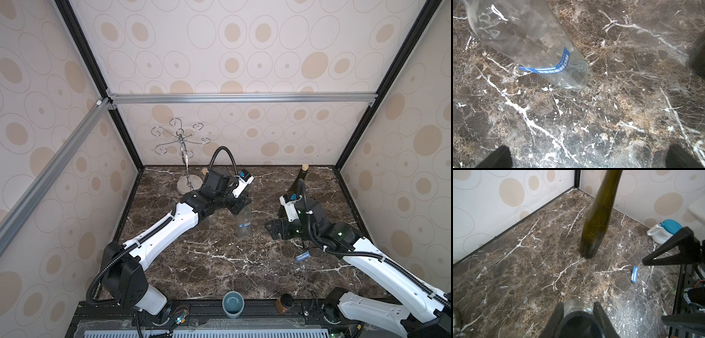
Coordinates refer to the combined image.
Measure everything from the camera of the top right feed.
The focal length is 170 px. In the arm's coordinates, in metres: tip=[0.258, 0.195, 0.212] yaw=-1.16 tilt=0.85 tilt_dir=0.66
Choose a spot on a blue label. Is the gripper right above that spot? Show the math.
Blue label: at (556, 68)
Where the gripper would land: (622, 135)
Gap right in the picture ≈ -0.057 m
Gap up in the picture ≈ 0.072 m
Picture right, in the arm's axes = (cos(yaw), sin(yaw)) = (cos(-1.16), sin(-1.16)) = (0.399, -0.917)
Picture up, in the arm's axes = (-sin(yaw), cos(yaw)) = (0.917, 0.399)
Move = gap right × picture right + gap up × picture up = -0.057 × (0.399, -0.917) + 0.072 × (0.917, 0.399) = (0.043, 0.081) m
Goal = tip + move = (0.258, 0.195) + (0.043, 0.081) = (0.301, 0.276) m
Distance to move = √(0.043² + 0.081²) = 0.092 m
Lined up (within 0.02 m)? 0.092 ≥ 0.02, so no
